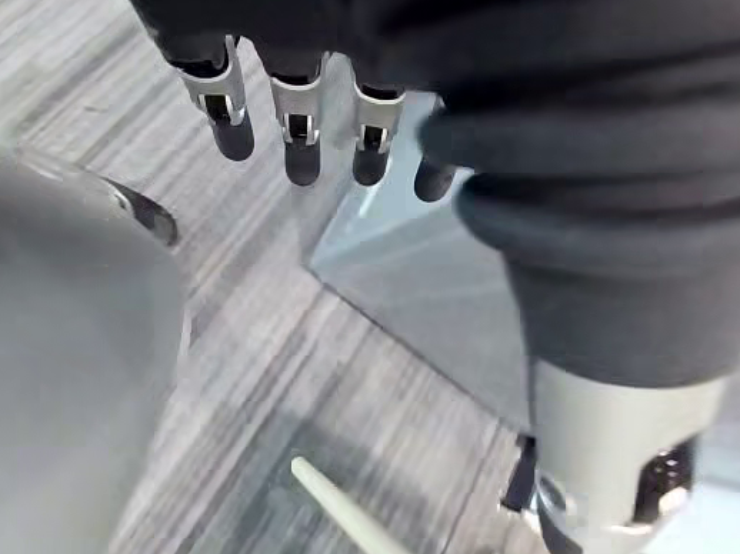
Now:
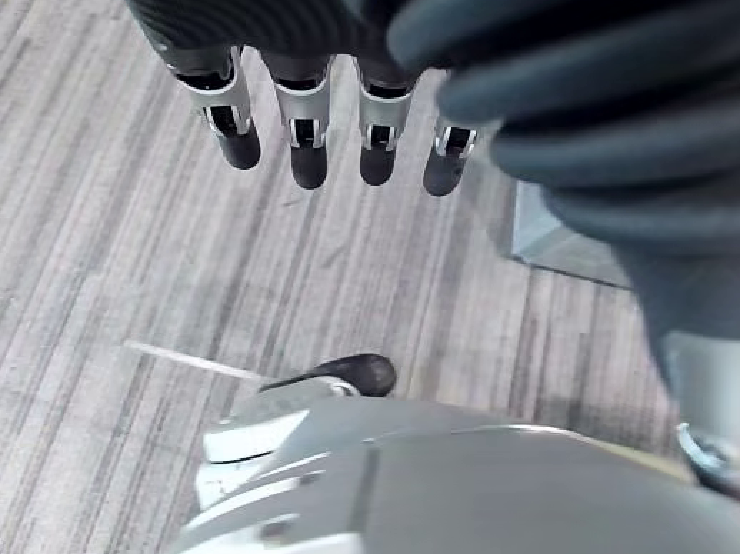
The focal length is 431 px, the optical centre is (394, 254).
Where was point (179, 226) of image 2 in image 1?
out of view
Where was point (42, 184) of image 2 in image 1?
out of view
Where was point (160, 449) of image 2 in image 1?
out of view
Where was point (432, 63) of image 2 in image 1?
on the gripper
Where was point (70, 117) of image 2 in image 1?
out of view
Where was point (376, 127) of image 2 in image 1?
moved
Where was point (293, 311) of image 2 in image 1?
hidden
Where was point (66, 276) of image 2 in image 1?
out of view
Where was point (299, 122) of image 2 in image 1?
on the gripper
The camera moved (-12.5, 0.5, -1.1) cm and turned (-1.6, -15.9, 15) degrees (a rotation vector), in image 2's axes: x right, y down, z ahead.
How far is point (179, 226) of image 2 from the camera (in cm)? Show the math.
Match in image 1: out of view, so can't triangulate
Depth ≈ 60.1 cm
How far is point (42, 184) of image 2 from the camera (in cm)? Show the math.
Match in image 1: out of view, so can't triangulate
Depth ≈ 59.4 cm
